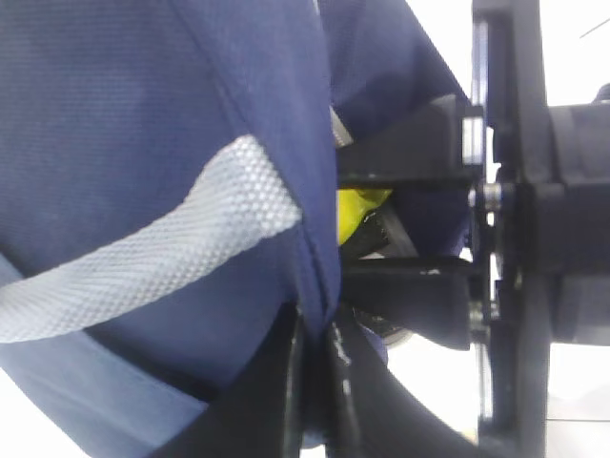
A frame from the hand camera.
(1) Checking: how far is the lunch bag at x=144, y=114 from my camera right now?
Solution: About 11.1 centimetres.
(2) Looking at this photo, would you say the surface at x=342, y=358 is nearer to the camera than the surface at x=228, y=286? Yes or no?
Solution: Yes.
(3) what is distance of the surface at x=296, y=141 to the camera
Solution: About 10.2 centimetres.
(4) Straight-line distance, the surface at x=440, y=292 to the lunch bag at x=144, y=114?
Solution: About 9.2 centimetres.
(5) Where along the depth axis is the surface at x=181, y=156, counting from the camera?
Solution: About 11.3 centimetres.
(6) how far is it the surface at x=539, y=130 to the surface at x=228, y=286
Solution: About 8.6 centimetres.
